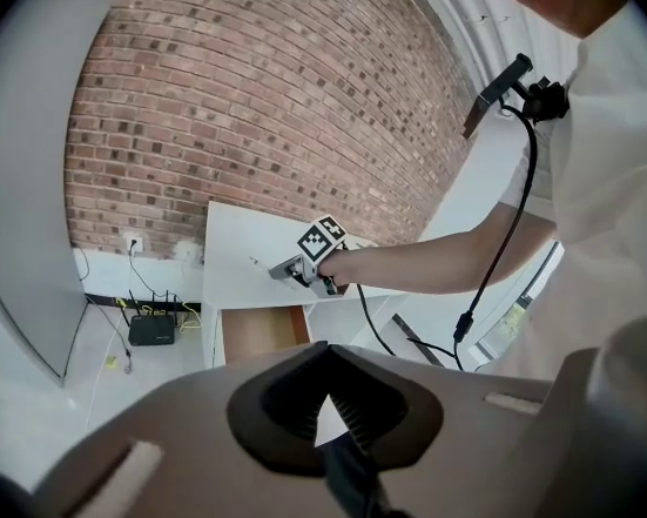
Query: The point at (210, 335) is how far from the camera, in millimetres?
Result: Roughly 509 millimetres.
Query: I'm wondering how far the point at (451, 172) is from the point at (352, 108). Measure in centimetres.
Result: Just about 123.3 centimetres.
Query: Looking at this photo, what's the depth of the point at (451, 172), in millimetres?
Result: Approximately 1374 millimetres.
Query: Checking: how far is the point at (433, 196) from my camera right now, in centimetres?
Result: It's roughly 147.2 centimetres from the lens.
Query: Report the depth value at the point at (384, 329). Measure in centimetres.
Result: 173.9 centimetres, roughly.
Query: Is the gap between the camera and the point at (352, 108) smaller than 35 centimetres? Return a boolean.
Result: false
